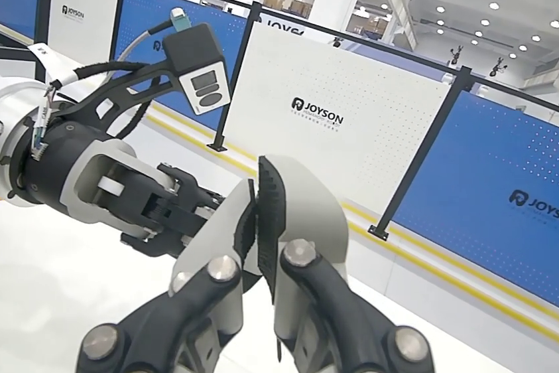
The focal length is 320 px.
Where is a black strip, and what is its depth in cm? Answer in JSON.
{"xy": [462, 82], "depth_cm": 166.5}
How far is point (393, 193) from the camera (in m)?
1.93
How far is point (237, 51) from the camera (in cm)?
220.4
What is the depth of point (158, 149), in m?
2.19
